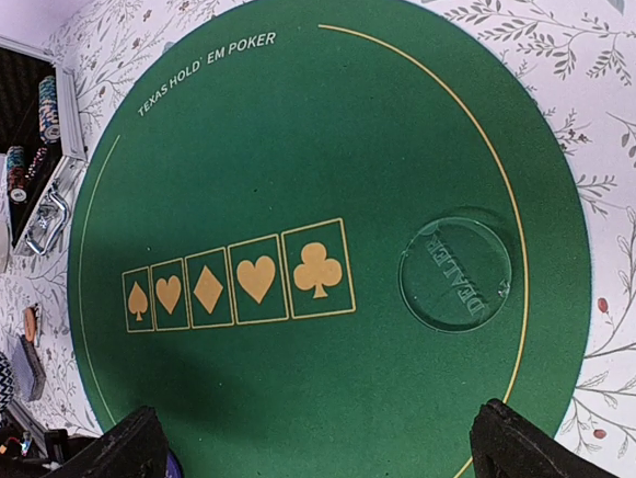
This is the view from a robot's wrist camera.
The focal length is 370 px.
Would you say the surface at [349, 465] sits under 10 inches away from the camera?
yes
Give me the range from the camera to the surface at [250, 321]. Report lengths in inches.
Looks like 9.6 inches.
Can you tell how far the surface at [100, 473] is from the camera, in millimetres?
Maybe 61 millimetres.
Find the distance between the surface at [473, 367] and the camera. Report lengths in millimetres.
The surface at [473, 367] sits about 178 millimetres away.
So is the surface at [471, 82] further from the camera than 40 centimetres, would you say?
no
